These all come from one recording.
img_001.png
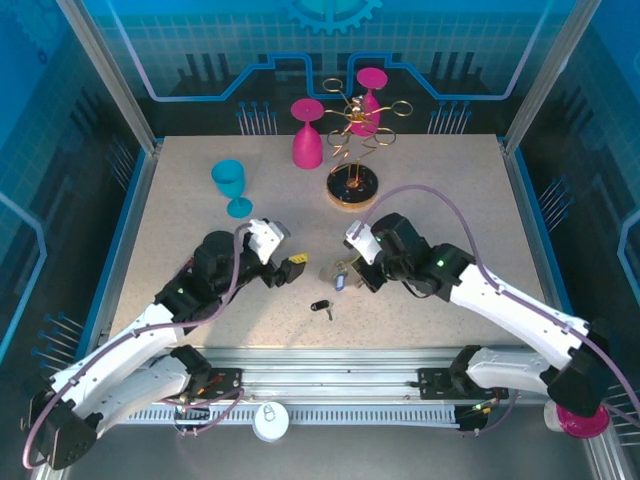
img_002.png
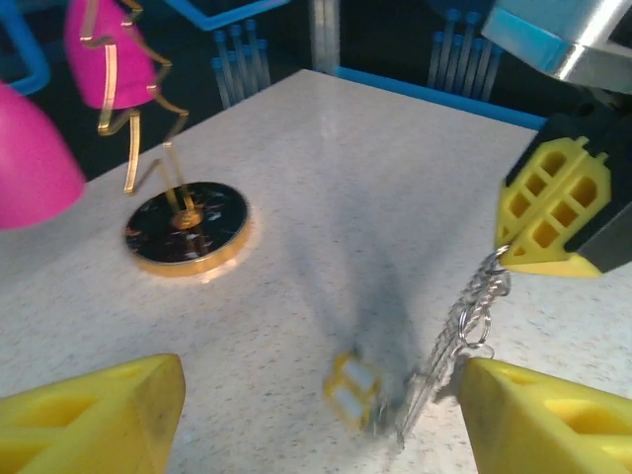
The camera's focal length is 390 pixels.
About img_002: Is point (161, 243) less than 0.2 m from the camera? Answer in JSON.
{"value": false}
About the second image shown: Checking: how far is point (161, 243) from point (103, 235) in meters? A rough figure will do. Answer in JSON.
{"value_m": 0.11}
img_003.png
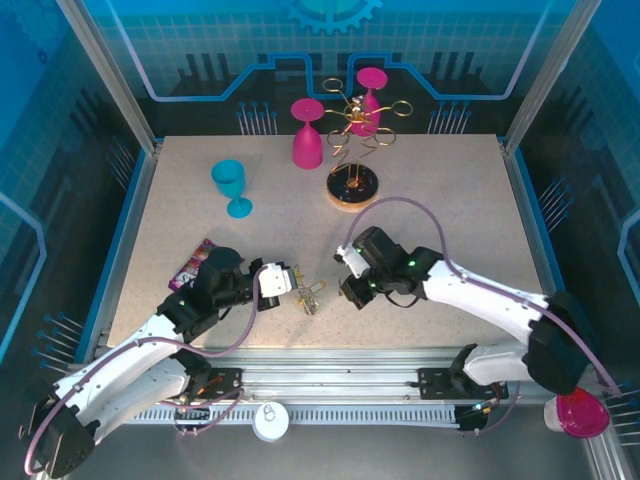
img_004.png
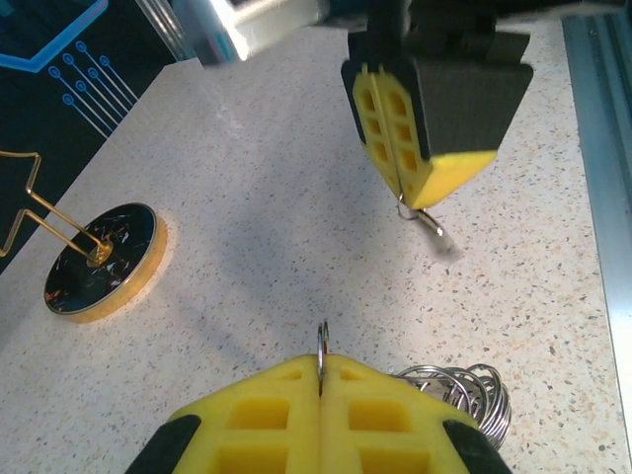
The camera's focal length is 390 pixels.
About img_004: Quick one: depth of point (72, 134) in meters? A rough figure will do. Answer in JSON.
{"value_m": 0.64}
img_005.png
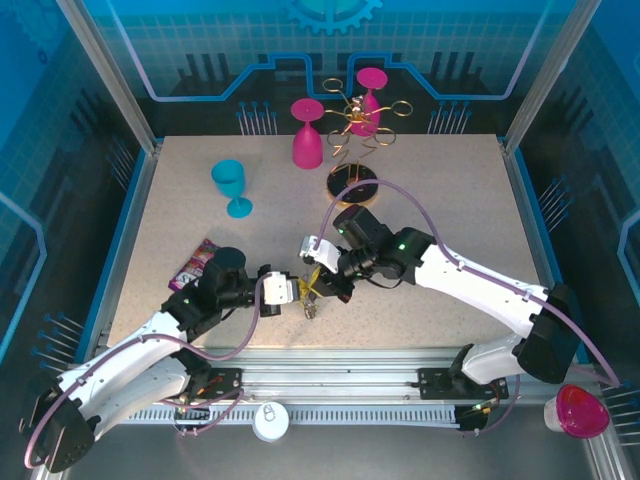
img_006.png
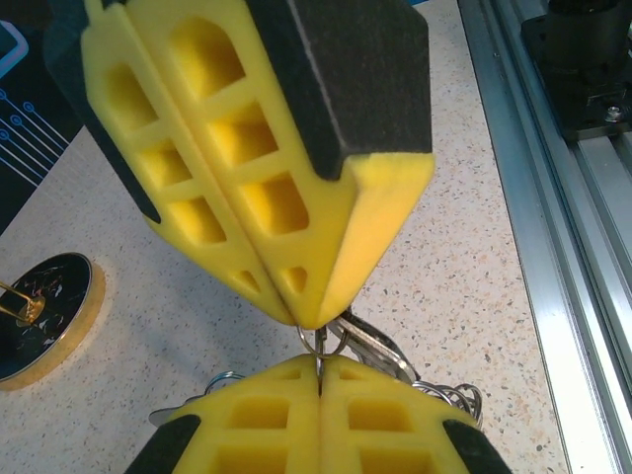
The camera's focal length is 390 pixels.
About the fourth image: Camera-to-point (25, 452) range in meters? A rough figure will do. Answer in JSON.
{"value_m": 0.34}
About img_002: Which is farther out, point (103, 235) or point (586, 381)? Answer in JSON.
{"value": "point (103, 235)"}
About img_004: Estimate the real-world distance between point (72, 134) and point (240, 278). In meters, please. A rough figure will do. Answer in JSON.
{"value_m": 0.48}
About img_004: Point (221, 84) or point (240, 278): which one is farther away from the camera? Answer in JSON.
{"value": "point (221, 84)"}
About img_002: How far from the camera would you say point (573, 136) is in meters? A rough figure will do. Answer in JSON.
{"value_m": 0.16}
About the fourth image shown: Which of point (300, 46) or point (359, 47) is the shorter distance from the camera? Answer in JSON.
{"value": "point (359, 47)"}
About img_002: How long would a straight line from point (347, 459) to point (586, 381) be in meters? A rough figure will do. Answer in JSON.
{"value_m": 0.21}
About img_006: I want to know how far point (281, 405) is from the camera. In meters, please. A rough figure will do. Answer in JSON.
{"value_m": 0.07}
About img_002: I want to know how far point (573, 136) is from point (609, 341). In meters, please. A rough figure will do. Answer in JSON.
{"value_m": 0.29}
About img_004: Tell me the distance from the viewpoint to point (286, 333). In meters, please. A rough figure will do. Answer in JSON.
{"value_m": 0.31}
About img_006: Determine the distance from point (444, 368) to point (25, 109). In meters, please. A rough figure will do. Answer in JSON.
{"value_m": 0.77}
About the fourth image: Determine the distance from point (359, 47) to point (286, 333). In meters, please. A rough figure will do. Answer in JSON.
{"value_m": 0.23}
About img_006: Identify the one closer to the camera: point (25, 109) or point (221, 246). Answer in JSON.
{"value": "point (221, 246)"}
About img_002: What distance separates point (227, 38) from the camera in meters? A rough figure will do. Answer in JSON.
{"value_m": 0.67}
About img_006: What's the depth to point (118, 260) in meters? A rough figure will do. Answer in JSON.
{"value_m": 0.45}
